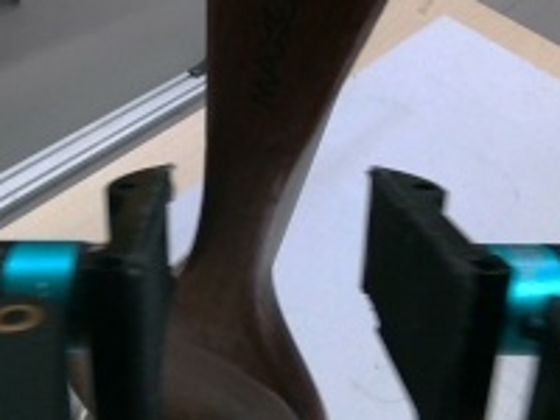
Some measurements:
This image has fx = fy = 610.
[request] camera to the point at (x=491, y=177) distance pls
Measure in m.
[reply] 0.593m
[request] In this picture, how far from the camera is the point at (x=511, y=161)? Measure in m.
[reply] 0.615m
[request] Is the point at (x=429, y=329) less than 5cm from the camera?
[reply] no
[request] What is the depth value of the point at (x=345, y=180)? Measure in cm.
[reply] 55.1cm
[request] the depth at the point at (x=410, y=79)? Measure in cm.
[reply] 66.3cm
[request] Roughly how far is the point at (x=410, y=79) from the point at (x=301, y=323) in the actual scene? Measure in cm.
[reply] 33.1cm
